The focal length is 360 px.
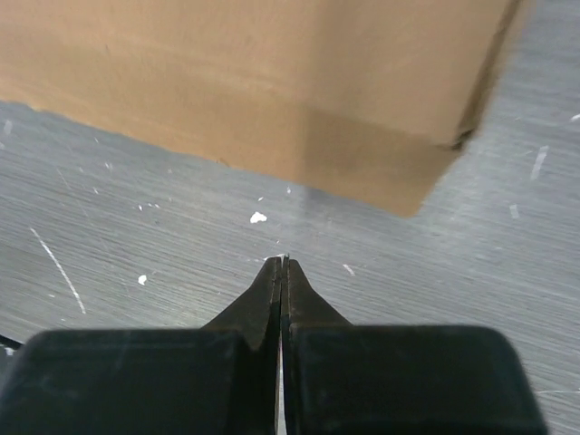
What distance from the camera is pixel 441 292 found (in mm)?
212

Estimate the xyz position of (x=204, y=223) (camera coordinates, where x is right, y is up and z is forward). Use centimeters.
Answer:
(-5.3, -0.1, 23.2)

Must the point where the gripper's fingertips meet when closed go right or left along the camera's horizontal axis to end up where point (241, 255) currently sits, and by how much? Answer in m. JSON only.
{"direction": "left", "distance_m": 0.026}

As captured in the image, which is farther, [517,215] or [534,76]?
[517,215]

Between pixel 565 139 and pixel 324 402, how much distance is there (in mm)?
200

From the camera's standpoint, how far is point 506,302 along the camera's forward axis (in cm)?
20.5

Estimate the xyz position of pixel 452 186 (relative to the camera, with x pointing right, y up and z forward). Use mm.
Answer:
(90, 19, 189)

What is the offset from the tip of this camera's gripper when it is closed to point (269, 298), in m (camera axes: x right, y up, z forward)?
(-0.002, -0.003, -0.051)

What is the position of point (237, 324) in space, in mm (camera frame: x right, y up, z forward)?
(-11, -23, 80)

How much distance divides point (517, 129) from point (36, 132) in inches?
11.41

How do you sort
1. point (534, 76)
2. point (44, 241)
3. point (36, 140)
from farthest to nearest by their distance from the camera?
point (44, 241) > point (36, 140) > point (534, 76)

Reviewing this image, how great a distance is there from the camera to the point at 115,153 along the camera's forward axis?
22.9 cm

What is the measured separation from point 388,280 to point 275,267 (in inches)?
4.39

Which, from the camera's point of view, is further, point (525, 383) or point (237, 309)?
point (237, 309)

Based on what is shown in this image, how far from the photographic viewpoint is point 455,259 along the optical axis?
0.666 feet

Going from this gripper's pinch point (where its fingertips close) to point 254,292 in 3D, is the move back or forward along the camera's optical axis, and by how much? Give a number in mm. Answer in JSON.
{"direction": "back", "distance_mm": 46}

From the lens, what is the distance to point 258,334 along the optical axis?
0.071m

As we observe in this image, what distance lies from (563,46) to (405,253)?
12.2cm

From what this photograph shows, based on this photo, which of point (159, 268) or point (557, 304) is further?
point (159, 268)

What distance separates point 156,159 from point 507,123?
19.7cm

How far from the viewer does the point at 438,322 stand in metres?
0.219

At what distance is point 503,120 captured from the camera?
17.3 centimetres

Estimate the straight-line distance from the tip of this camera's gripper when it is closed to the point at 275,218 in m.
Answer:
0.073

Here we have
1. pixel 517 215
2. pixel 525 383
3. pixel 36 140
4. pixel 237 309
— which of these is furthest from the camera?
pixel 36 140

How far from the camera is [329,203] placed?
0.208 m

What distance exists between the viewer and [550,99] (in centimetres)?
16.6
